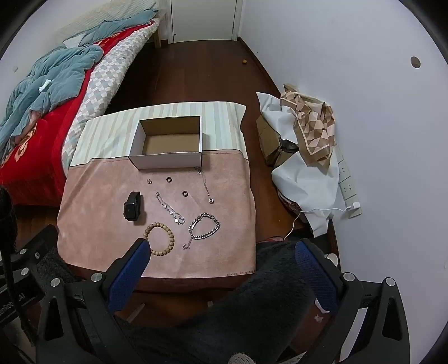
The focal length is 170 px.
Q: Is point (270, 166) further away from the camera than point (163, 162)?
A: yes
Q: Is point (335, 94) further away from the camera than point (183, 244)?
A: yes
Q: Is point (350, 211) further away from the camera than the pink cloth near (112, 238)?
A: yes
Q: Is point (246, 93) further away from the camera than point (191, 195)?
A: yes
